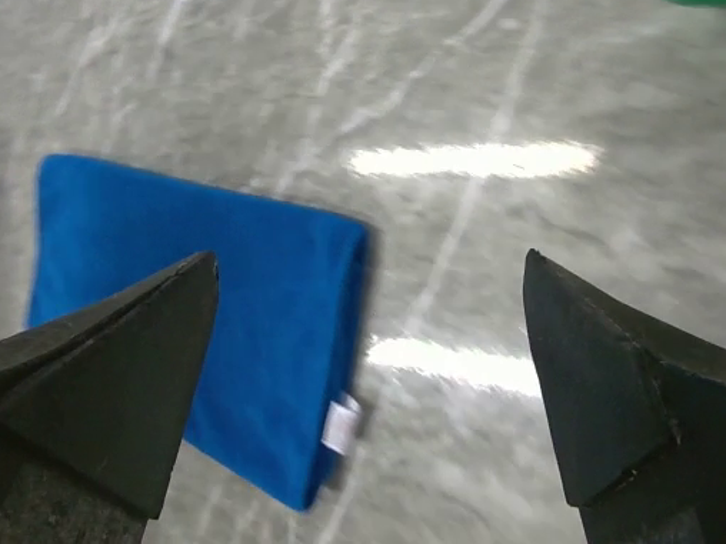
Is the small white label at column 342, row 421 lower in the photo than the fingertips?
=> yes
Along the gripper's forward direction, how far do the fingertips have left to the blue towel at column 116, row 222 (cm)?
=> 15.7
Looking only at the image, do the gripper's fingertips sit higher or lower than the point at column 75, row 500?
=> higher
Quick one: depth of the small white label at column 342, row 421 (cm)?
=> 28.3
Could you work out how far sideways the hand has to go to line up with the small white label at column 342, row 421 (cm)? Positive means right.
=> -1.7
